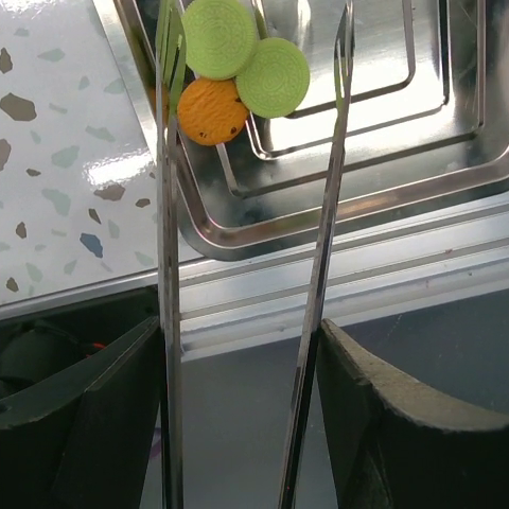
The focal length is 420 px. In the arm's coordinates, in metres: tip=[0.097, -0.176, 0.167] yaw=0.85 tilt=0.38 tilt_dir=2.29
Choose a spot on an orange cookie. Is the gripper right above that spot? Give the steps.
Orange cookie: pixel (211, 111)
Going straight down, the gripper lands at: (236, 191)
Error right in the image: about -0.015 m
Error up in the image: about 0.055 m
Image right, in the arm's axes = (cos(yaw), sin(yaw)) = (cos(0.85), sin(0.85)) = (0.660, 0.751)
Image up, in the arm's axes = (-sin(yaw), cos(yaw)) = (-0.751, 0.660)
Move = error right * image right + error up * image up = -0.015 * (0.660, 0.751) + 0.055 * (-0.751, 0.660) = (-0.051, 0.025) m
New position = tip + move = (0.097, -0.176) + (-0.051, 0.025) = (0.046, -0.151) m
Distance to move = sqrt((-0.051)^2 + 0.025^2) = 0.057 m
Lined up (within 0.02 m)? 0.057 >= 0.02, so no
